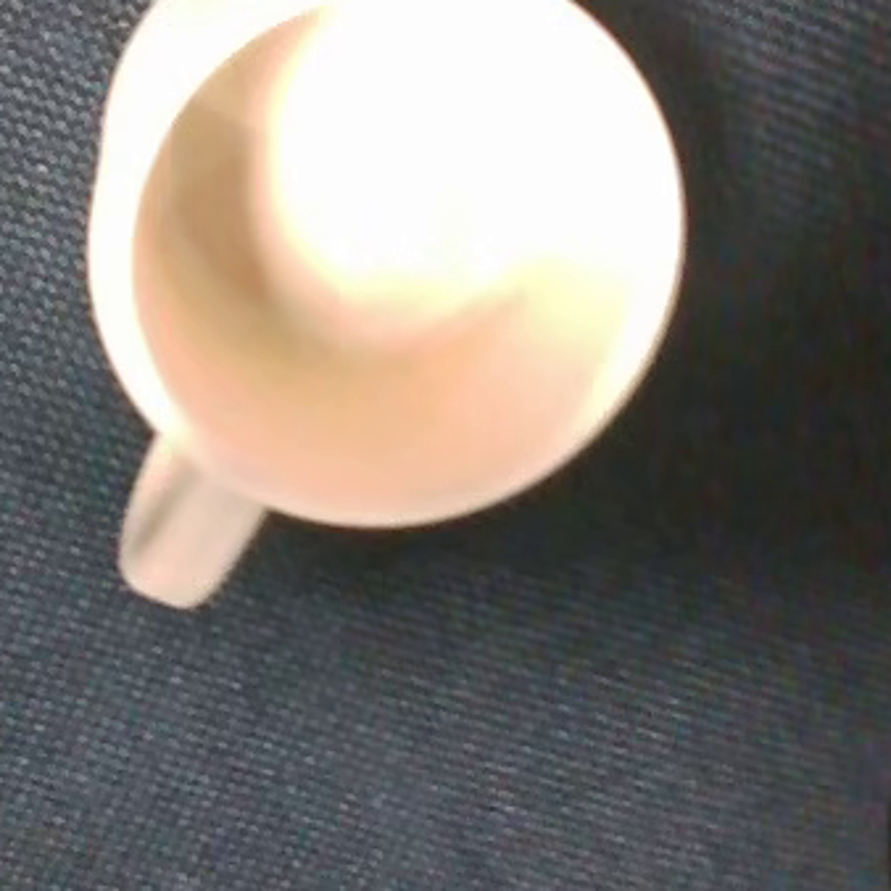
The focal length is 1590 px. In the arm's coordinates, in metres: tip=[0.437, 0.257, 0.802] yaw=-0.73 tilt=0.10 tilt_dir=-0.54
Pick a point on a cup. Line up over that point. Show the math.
Cup: pixel (388, 217)
Going straight down, the gripper lands at: (353, 551)
Error right in the image ≈ 0.008 m
Error up in the image ≈ 0.024 m
Image right, in the arm's axes = (cos(yaw), sin(yaw)) = (cos(-0.73), sin(-0.73)) = (0.745, -0.667)
Image up, in the arm's axes = (-sin(yaw), cos(yaw)) = (0.667, 0.745)
Move = error right × image right + error up × image up = 0.008 × (0.745, -0.667) + 0.024 × (0.667, 0.745) = (0.022, 0.013) m
Goal = tip + move = (0.437, 0.257) + (0.022, 0.013) = (0.459, 0.270) m
Distance to move = √(0.022² + 0.013²) = 0.026 m
Lined up before moving (within 0.02 m)? 0.026 ≥ 0.02, so no
